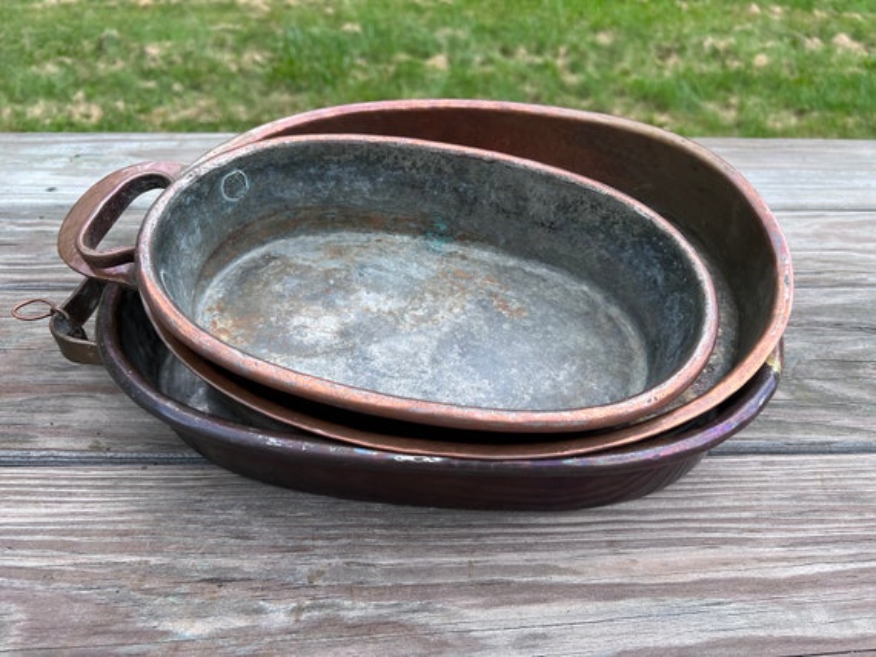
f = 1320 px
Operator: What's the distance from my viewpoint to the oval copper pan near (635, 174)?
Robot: 733 mm.
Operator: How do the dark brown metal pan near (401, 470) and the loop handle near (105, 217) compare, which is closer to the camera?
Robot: Closer: the dark brown metal pan
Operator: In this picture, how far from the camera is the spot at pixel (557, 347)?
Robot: It's about 653 mm away.
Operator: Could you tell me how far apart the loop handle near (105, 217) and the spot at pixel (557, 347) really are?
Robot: Somewhere around 230 mm.
